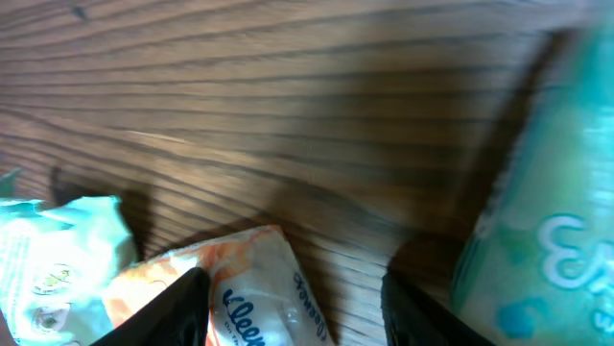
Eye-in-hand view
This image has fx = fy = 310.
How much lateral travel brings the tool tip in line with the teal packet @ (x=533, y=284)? Best guess: 4.6 cm to the right.
